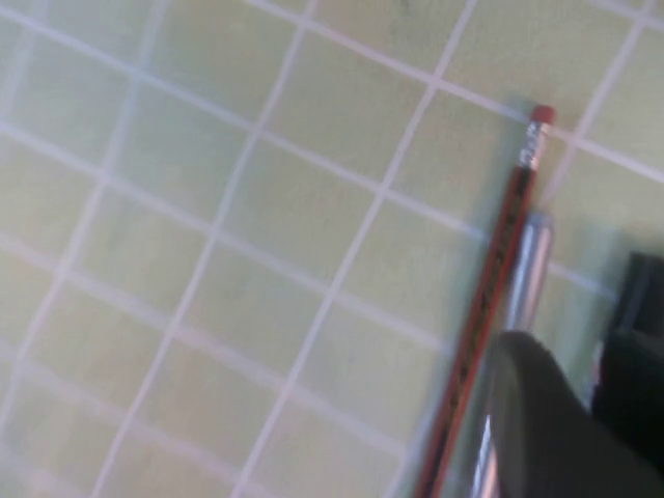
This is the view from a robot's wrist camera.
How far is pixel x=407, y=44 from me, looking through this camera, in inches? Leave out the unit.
8.2
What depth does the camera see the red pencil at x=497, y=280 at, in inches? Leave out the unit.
8.0
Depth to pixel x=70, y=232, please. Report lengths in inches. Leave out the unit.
9.3
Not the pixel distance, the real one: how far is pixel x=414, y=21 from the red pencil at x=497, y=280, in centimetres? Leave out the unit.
8.9
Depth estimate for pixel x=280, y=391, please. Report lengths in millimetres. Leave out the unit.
225
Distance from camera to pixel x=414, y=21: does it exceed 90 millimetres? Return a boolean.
true
